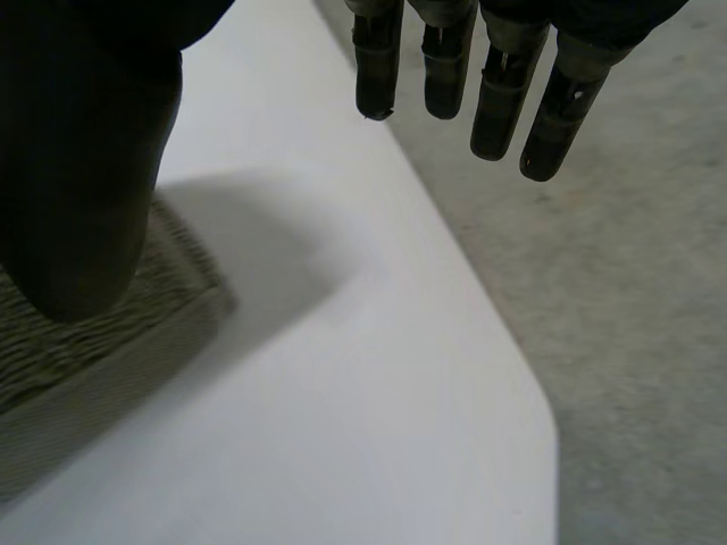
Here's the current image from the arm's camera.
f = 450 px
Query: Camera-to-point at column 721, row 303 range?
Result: 17.4 inches
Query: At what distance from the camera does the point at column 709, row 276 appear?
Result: 17.3 inches
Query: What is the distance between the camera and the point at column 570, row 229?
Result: 18.8 inches
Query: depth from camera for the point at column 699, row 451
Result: 19.4 inches
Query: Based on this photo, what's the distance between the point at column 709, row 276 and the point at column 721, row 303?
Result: 1.2 inches
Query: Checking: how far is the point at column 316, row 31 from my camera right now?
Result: 18.8 inches
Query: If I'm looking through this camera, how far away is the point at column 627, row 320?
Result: 19.0 inches
